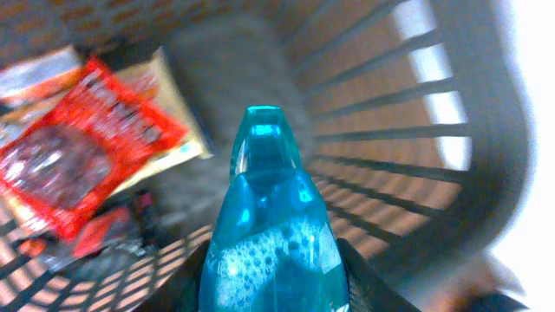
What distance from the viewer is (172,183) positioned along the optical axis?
345 mm

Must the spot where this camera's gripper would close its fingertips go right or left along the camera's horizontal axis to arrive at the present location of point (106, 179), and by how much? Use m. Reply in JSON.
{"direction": "left", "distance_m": 0.169}

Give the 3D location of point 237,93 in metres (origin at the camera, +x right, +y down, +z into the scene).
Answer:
(-0.053, -0.081, 0.361)

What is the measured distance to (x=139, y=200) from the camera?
1.081ft

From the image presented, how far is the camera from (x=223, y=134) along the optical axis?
36.0 cm

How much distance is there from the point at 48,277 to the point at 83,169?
0.125 m

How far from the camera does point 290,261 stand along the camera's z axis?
2.81 inches

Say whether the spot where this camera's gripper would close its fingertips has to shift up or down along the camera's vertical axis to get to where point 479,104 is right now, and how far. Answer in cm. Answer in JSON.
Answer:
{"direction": "up", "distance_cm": 6.8}

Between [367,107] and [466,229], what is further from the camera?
[367,107]

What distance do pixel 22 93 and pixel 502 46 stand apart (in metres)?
0.380

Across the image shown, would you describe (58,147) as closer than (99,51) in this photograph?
Yes

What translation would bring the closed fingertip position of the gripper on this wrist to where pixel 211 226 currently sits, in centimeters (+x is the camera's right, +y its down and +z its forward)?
(-8.5, 5.6, 26.4)

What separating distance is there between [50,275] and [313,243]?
343 millimetres

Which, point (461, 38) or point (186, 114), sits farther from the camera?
point (186, 114)

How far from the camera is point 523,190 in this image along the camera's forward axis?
0.168 metres

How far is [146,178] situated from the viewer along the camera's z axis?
13.21 inches

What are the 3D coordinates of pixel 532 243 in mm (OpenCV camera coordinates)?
(433, 147, 474)

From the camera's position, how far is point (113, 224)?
12.30 inches

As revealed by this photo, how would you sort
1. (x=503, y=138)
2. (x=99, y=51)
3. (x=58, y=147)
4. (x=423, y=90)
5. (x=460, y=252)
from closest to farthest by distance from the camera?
(x=460, y=252) → (x=503, y=138) → (x=423, y=90) → (x=58, y=147) → (x=99, y=51)

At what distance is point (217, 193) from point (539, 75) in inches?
17.01

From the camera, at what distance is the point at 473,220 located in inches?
6.90

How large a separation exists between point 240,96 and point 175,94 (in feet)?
0.274

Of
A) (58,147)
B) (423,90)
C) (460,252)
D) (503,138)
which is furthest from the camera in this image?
(58,147)

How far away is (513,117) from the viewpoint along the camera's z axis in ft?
0.576

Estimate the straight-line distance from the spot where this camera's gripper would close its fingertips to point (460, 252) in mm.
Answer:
124

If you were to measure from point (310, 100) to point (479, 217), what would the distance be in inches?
9.69

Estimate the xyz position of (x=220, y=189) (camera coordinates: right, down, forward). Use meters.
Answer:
(-0.074, 0.042, 0.363)
